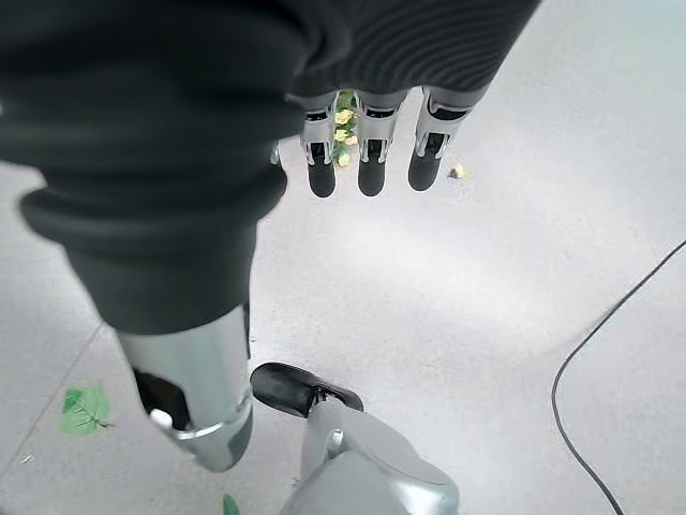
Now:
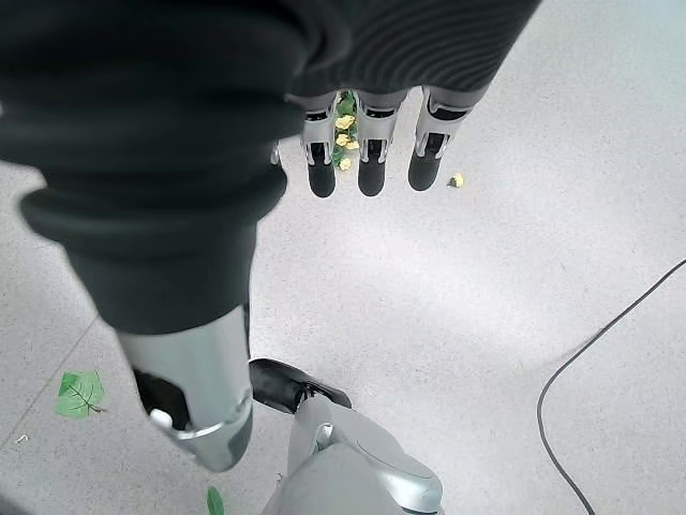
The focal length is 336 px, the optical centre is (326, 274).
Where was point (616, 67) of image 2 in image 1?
[609, 50]
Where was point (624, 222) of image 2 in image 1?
[624, 206]
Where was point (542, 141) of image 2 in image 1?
[540, 128]
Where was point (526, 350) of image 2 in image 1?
[535, 339]
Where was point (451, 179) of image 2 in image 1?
[452, 171]
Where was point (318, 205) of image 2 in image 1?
[319, 205]
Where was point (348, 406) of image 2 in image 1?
[360, 407]
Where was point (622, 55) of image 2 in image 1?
[614, 38]
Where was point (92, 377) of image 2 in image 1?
[97, 391]
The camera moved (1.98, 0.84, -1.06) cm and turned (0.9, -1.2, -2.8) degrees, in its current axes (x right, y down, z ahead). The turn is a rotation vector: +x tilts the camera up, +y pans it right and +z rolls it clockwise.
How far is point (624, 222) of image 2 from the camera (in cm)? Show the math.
Match in image 1: (624, 206)
Lens distortion: small
With the camera's turn undone = (624, 206) rotated by (-0.9, 1.2, 2.8) degrees = (639, 225)
Disparity in x = 639 - 624 = 15 px
Pixels from centre = 639 - 326 = 313 px
Depth = (focal length * move right - pixels from centre * move ahead) / disparity = (336 * 1.98 - 313 * (-1.06)) / 15 = (665.28 - (-331.78)) / 15 = 997.06 / 15 = 66.5 cm
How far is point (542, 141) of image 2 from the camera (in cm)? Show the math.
Match in image 1: (540, 128)
Lens distortion: small
With the camera's turn undone = (540, 128) rotated by (-0.9, 1.2, 2.8) degrees = (555, 143)
Disparity in x = 555 - 542 = 13 px
Pixels from centre = 555 - 326 = 229 px
Depth = (focal length * move right - pixels from centre * move ahead) / disparity = (336 * 1.98 - 229 * (-1.06)) / 13 = (665.28 - (-242.74)) / 13 = 908.02 / 13 = 69.8 cm
